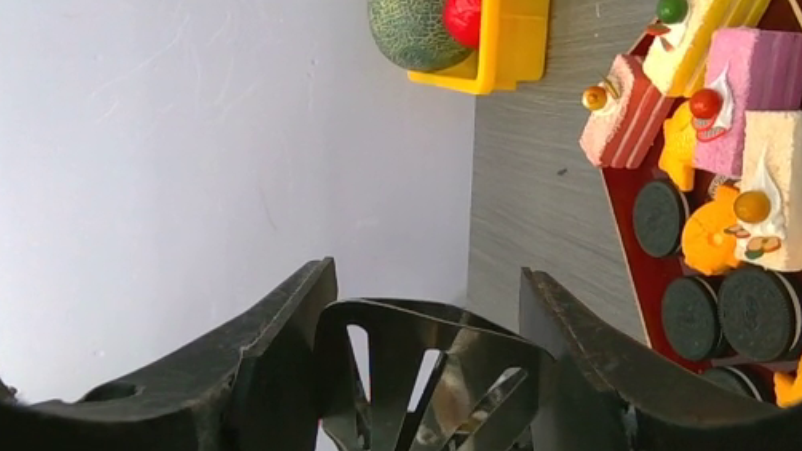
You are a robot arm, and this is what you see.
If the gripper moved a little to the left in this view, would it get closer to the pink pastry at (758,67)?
no
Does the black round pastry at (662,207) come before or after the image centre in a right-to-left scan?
before
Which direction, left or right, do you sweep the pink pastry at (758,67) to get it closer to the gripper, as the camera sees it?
left
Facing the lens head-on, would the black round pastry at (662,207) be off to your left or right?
left
